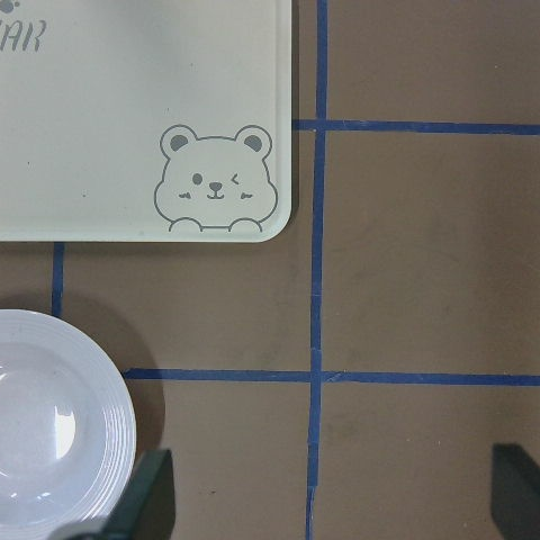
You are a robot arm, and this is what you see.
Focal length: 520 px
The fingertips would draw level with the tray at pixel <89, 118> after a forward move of three hundred fifty-eight millimetres.
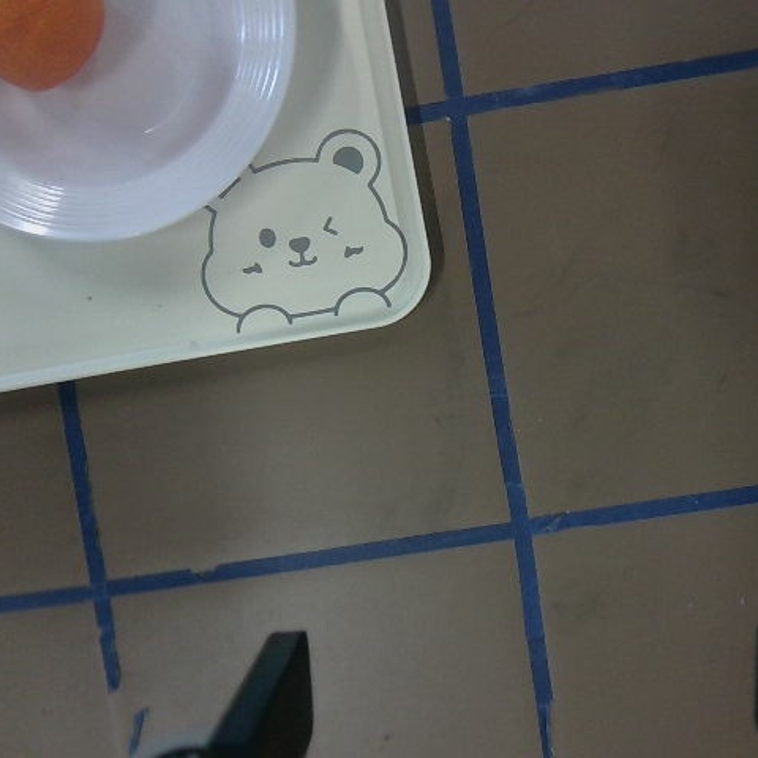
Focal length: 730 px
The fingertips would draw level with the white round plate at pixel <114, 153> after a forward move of two hundred seventy-one millimetres.
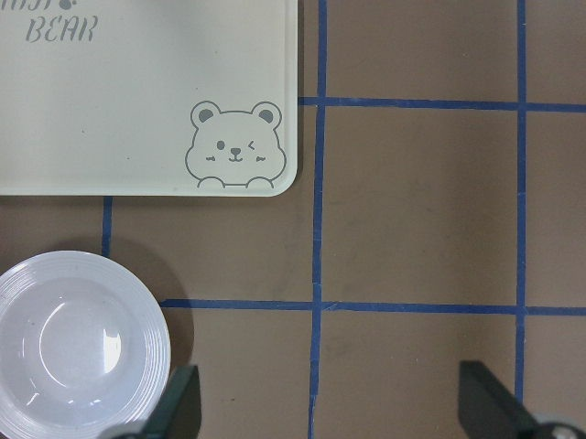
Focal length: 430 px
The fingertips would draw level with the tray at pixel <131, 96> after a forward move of three hundred fifty-eight millimetres.
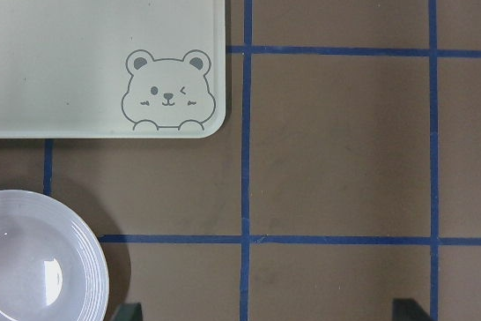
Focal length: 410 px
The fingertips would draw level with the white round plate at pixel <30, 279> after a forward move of three hundred twenty-eight millimetres.
